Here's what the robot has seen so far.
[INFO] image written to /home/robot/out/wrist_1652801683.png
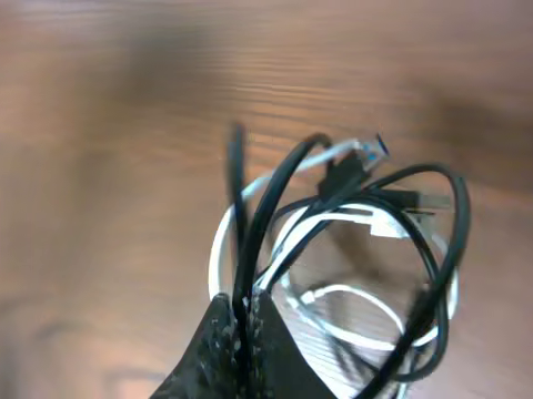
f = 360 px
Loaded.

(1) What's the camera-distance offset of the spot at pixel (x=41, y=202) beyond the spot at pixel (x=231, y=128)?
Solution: 74 mm
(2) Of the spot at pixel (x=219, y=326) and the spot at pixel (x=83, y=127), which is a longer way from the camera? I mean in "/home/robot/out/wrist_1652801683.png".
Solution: the spot at pixel (x=83, y=127)
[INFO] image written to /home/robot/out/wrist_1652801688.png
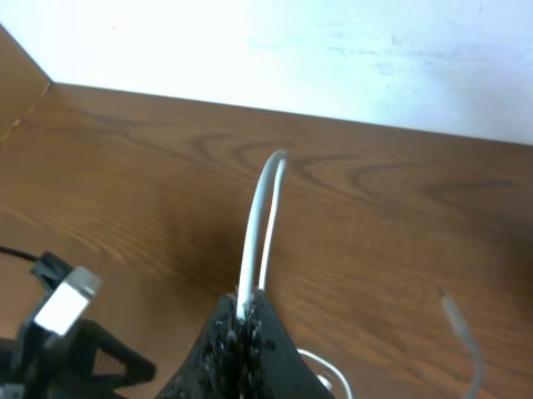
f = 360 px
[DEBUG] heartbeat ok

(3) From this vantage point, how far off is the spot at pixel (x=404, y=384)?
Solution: 416 mm
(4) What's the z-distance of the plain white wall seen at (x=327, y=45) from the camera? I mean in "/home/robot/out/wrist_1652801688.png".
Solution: 497 mm
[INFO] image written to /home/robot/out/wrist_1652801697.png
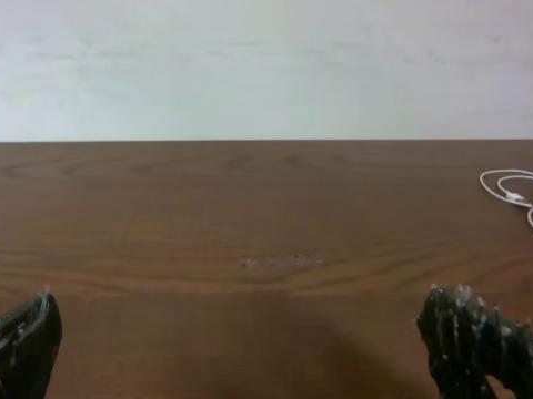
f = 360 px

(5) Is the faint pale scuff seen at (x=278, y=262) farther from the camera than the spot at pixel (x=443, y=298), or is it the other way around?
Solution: the faint pale scuff seen at (x=278, y=262)
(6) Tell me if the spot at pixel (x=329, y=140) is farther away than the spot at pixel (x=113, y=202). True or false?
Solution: true
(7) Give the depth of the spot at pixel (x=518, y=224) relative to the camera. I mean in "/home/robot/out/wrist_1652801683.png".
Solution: 243 mm
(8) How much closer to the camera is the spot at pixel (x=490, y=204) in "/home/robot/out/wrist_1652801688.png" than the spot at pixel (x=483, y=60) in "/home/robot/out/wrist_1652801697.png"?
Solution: 90 mm
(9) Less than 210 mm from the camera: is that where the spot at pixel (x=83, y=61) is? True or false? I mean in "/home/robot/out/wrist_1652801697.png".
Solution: false
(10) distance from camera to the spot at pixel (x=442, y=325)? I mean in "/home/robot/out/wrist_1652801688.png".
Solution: 438 mm
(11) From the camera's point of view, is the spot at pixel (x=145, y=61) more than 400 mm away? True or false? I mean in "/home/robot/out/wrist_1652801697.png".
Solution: true
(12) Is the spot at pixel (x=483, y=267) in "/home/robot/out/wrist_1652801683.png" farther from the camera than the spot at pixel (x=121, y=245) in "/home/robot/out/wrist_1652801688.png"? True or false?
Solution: false
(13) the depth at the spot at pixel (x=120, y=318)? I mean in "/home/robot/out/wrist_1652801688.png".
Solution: 521 mm
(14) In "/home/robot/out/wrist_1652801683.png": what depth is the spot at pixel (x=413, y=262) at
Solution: 259 mm
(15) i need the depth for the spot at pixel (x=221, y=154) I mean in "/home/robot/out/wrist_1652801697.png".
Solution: 566 mm
